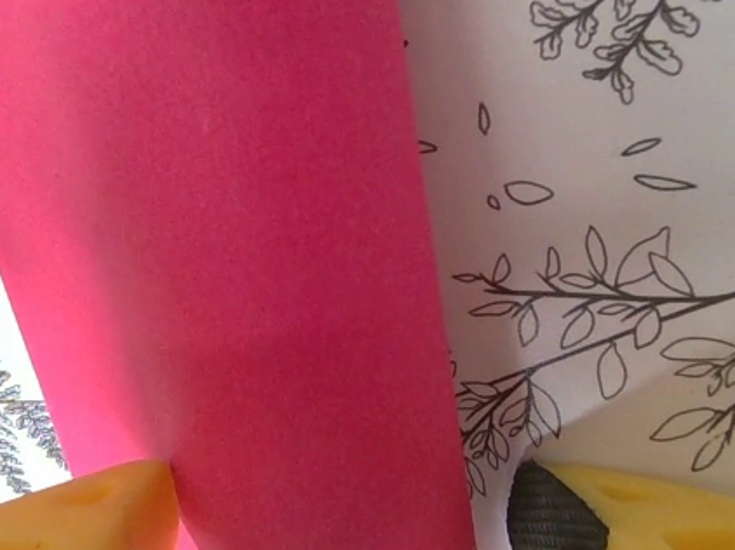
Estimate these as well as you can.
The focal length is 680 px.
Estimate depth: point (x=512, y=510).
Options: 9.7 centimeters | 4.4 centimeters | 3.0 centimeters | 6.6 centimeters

9.7 centimeters

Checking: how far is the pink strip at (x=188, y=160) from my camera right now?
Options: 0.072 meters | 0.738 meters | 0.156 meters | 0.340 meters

0.072 meters

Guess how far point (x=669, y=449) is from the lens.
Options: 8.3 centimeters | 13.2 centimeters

8.3 centimeters

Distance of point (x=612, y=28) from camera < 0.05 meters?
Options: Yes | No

No

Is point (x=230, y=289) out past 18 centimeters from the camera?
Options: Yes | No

No

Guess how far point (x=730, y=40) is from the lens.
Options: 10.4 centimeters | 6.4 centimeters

6.4 centimeters

